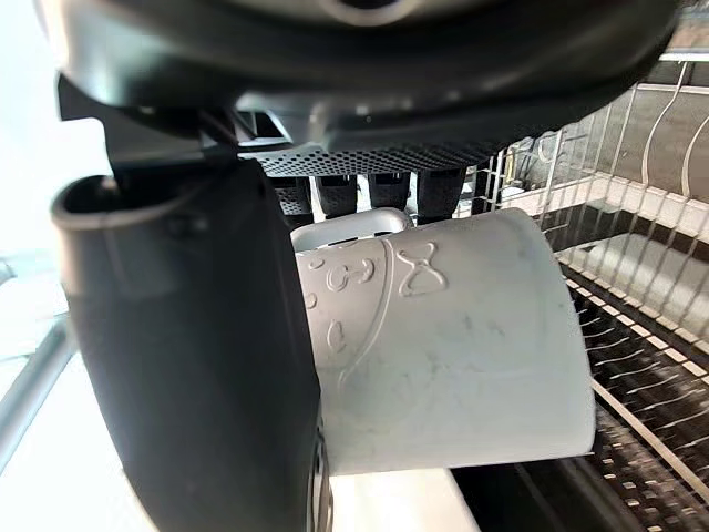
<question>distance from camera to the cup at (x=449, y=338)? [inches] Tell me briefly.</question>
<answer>Close to 3.0 in.</answer>
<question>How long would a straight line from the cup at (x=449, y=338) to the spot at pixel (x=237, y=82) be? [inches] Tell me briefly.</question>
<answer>Around 2.5 in, point to point.</answer>
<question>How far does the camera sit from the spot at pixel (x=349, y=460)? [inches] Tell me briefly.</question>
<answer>3.1 in or so.</answer>
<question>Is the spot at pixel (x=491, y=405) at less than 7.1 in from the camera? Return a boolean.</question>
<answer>true</answer>
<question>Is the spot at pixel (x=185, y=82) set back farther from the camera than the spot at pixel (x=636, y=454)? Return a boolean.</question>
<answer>false</answer>
